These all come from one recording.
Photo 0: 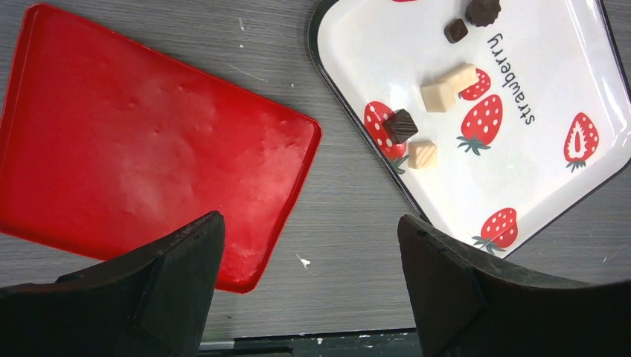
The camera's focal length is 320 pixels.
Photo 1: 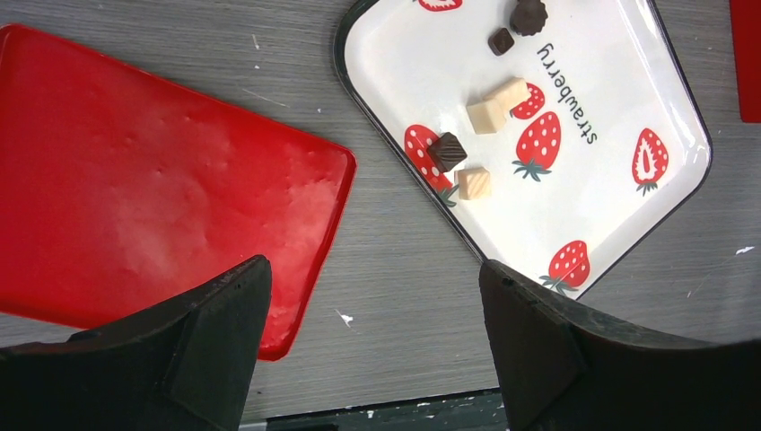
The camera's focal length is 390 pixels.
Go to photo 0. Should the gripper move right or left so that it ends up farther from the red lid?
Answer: right
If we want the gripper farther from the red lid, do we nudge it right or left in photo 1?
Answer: right
